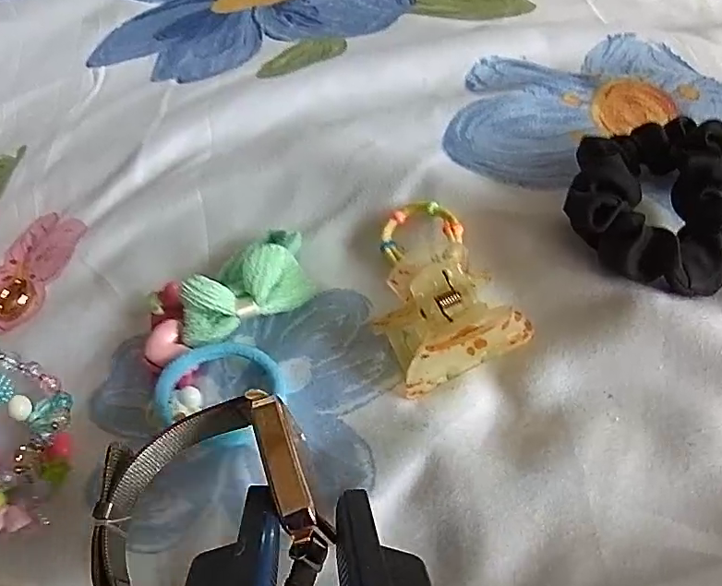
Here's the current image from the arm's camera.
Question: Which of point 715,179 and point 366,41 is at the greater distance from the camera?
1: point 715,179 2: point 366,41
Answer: 2: point 366,41

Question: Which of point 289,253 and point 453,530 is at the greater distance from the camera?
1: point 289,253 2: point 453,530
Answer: 1: point 289,253

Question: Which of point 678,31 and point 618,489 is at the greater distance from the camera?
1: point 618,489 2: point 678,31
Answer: 2: point 678,31

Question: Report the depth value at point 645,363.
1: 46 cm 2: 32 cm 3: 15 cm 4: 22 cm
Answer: 3: 15 cm

